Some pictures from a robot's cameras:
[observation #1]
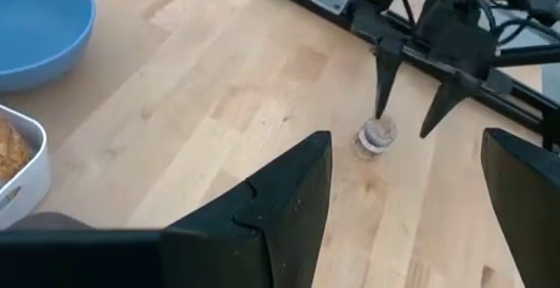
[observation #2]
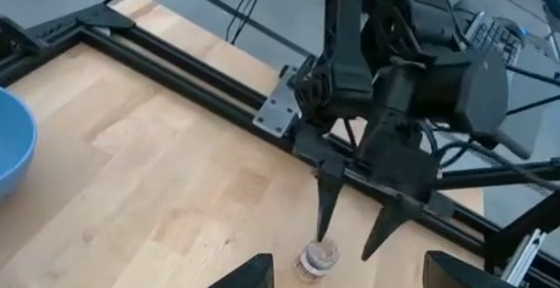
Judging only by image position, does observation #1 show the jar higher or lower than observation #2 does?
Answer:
higher
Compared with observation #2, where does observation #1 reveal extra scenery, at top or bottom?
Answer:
bottom
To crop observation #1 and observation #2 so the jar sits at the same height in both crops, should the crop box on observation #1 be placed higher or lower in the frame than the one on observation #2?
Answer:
higher
